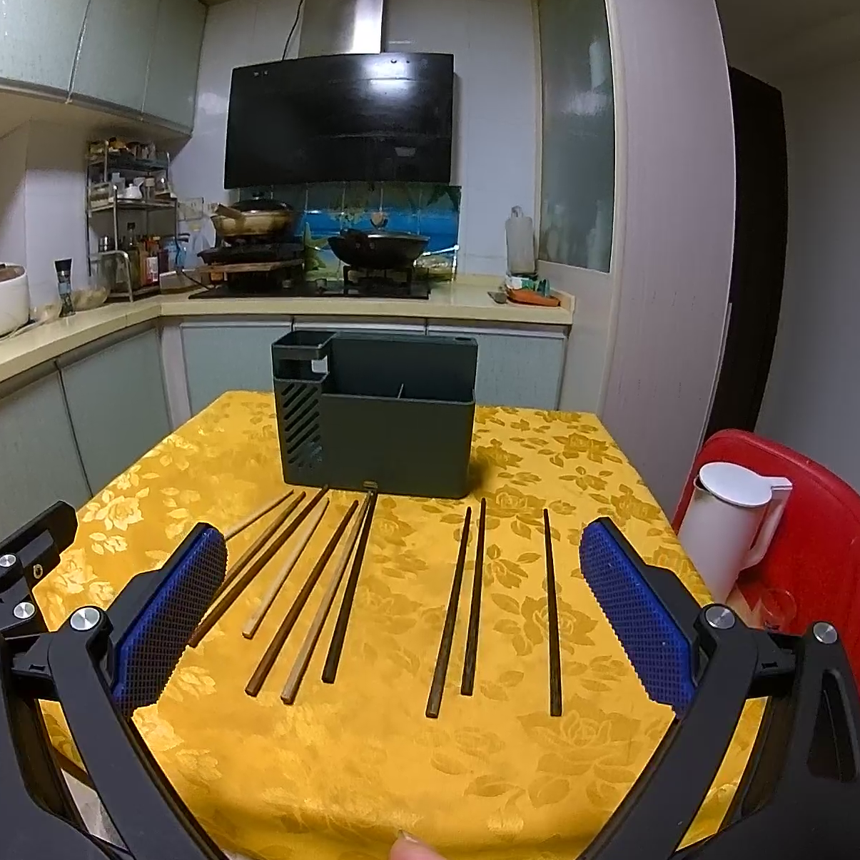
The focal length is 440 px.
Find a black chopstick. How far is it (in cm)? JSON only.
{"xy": [460, 566], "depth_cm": 36.6}
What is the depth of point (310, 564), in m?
0.36
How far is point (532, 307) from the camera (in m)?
1.13
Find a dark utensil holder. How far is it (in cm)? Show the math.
Position in the image: (369, 408)
Edges: (276, 409), (473, 418)
Size in pixels = sqrt((473 - 276)**2 + (418 - 409)**2) = 197 px
Physical size ~ 20.4 cm
Distance = focal length * physical size / size in pixels = 440 * 20.4 / 197 = 45.6 cm
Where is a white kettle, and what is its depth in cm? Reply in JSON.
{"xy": [734, 511], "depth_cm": 48.0}
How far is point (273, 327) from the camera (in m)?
1.16
